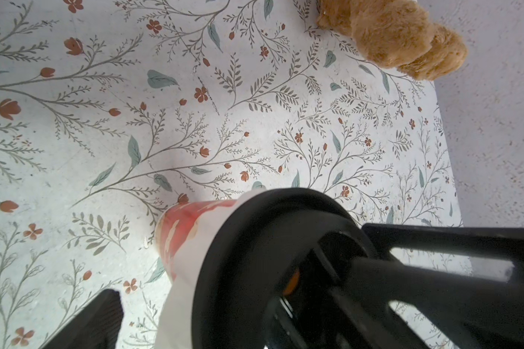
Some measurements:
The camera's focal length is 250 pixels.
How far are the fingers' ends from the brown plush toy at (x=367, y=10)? 32.2 centimetres.
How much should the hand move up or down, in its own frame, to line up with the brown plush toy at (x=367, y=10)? 10.2 centimetres up.
